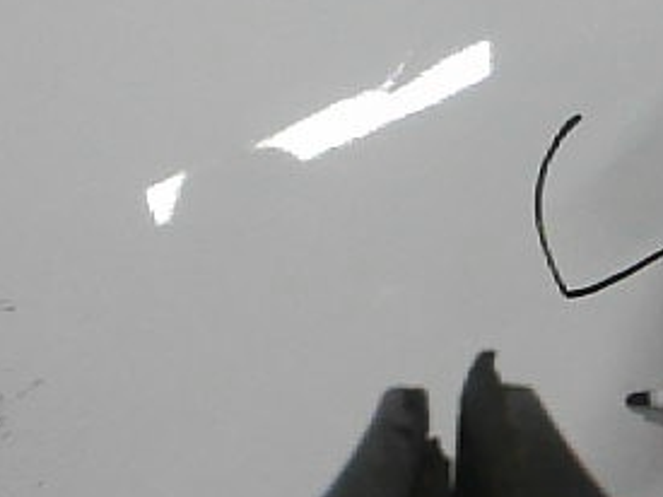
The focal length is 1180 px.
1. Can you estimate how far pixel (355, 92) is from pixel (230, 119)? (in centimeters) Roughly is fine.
Just about 4cm.
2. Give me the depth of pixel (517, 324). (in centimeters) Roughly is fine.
I'd say 41cm.
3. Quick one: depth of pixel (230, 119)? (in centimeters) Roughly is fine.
Maybe 40cm.
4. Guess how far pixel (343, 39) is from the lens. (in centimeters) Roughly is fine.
41cm.
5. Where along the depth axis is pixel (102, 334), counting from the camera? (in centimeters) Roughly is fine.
About 39cm from the camera.
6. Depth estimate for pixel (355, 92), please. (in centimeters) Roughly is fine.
Pixel (355, 92) sits about 41cm away.
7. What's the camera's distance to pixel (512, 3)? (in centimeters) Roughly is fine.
About 42cm from the camera.
